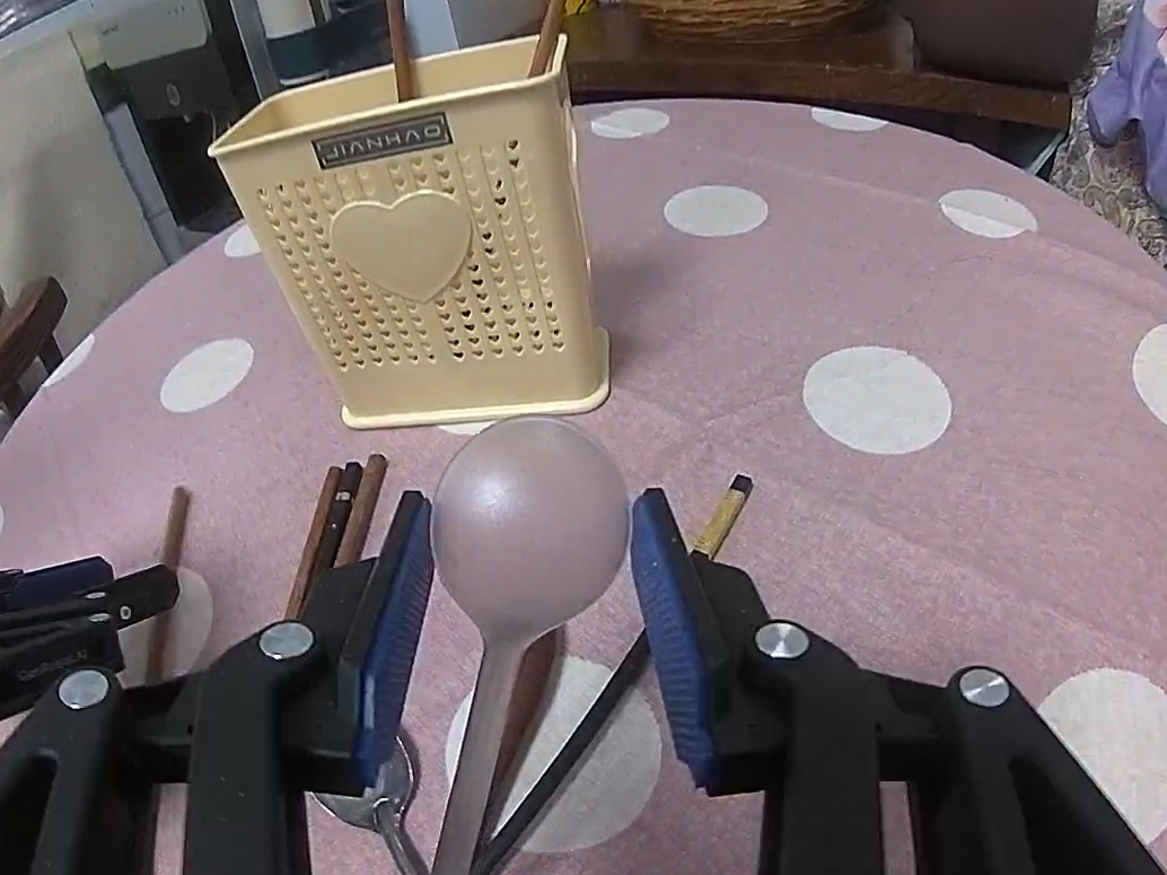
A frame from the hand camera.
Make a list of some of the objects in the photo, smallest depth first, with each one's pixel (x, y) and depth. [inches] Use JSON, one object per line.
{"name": "brown wooden chopstick", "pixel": [538, 667], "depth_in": 8.3}
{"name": "cream plastic utensil basket", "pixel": [430, 248], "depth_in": 10.6}
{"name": "brown wooden chopstick", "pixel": [374, 471], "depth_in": 12.0}

